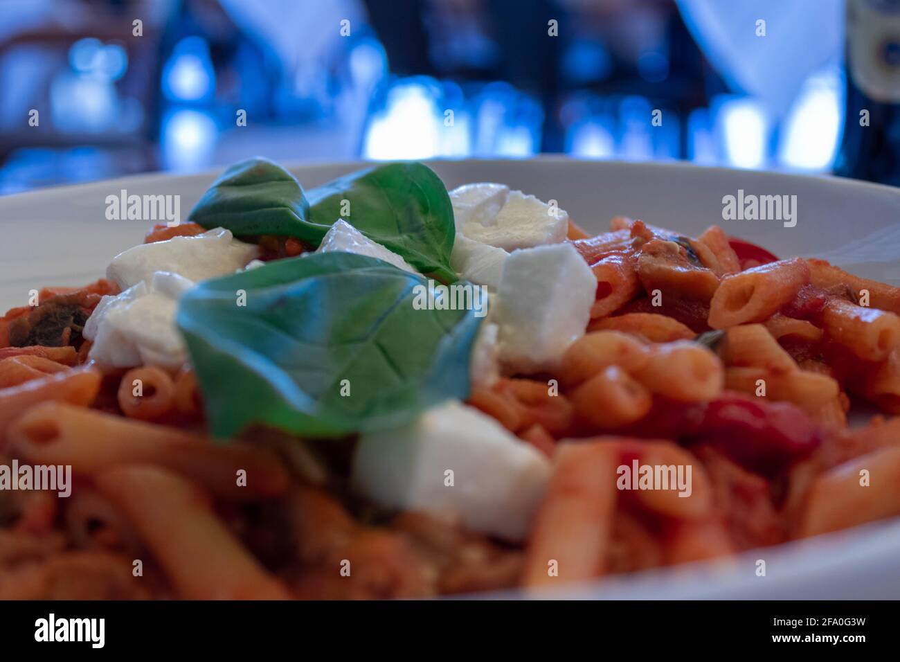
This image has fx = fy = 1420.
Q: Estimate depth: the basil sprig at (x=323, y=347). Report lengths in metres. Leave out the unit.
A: 0.235
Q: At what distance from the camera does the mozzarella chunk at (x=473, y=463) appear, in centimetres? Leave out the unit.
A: 22.5
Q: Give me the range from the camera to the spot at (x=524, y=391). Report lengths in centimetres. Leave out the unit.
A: 25.4
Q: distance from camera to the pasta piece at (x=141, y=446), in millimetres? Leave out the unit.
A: 232
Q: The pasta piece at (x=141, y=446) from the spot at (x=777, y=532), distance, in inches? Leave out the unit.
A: 4.1
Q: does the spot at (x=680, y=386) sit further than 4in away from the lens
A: Yes
